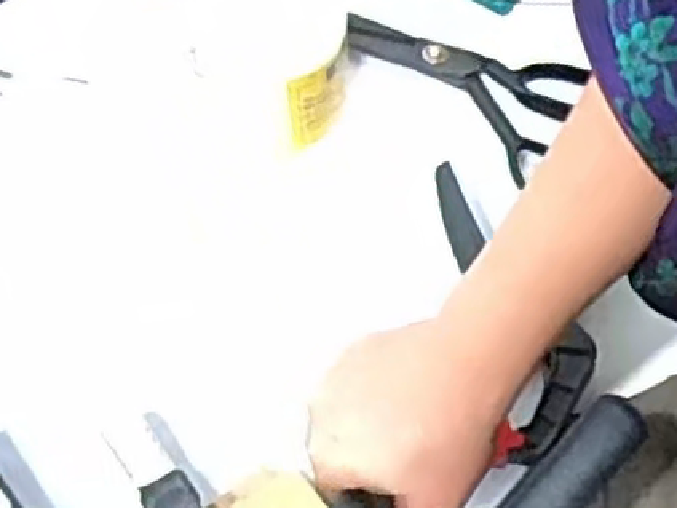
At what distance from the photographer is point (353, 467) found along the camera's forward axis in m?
0.485

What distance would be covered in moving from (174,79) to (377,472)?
1.055ft

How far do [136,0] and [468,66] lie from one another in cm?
22.8

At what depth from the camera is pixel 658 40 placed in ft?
1.216

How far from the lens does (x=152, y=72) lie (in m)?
0.693

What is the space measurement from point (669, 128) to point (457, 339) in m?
0.129

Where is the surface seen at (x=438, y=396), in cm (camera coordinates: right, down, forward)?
(4.3, 6.1, 46.4)

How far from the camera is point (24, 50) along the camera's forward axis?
0.696 m

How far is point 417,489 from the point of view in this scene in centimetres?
47.6

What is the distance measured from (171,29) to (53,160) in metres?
0.124

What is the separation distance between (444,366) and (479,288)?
37 millimetres

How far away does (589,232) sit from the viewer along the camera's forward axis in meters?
0.428

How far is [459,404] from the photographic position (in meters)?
0.459

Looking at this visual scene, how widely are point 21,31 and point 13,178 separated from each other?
0.368 feet

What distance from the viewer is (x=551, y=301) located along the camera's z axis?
0.441 m

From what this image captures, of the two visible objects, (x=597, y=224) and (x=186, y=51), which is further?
(x=186, y=51)

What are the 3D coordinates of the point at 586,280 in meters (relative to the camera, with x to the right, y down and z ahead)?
(0.101, 0.011, 0.435)

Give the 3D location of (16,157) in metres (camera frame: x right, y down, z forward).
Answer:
(-0.193, -0.058, 0.659)

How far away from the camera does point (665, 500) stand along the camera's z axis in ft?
1.828
